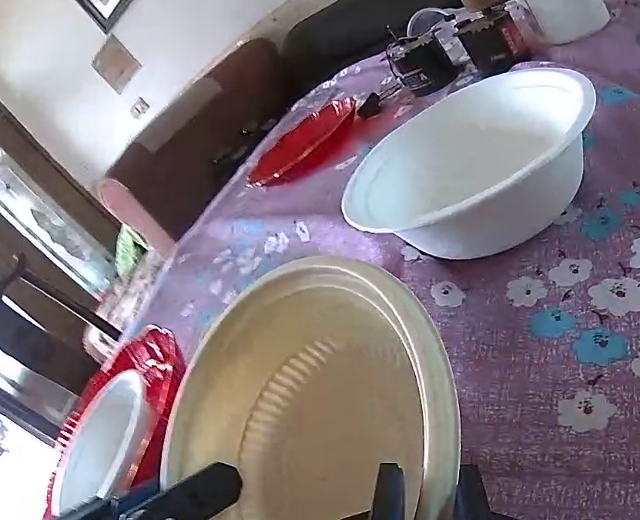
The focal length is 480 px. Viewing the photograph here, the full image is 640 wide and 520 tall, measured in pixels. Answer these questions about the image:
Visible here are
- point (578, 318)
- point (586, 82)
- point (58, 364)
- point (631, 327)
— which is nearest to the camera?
point (631, 327)

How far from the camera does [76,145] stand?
3.12m

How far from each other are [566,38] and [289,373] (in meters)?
0.42

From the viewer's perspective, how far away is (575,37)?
1.257ft

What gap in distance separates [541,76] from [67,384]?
1.18m

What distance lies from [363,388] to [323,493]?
0.137 ft

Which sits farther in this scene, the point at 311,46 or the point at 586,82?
the point at 311,46

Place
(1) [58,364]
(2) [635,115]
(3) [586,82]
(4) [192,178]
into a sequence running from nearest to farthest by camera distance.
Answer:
1. (3) [586,82]
2. (2) [635,115]
3. (1) [58,364]
4. (4) [192,178]

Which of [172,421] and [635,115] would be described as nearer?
[172,421]

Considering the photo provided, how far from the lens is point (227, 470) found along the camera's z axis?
0.17 metres

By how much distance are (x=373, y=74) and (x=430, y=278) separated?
54.5 cm

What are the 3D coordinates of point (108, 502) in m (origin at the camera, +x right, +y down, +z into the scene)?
(-0.106, 0.106, 0.188)

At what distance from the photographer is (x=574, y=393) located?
0.509ft

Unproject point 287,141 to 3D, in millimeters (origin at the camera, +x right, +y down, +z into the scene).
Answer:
(-48, -162, 636)

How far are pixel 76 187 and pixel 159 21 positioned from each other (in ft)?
5.46

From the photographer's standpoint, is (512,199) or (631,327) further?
(512,199)

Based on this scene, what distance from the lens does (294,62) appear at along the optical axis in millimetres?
1827

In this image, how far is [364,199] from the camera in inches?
10.84

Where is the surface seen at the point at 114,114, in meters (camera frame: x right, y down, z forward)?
(-1.341, -0.971, 2.756)

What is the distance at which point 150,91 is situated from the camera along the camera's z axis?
252.9 centimetres

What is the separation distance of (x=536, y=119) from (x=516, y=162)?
0.03 metres

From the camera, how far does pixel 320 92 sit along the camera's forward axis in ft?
2.71

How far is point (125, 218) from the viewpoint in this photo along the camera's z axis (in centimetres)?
161.3
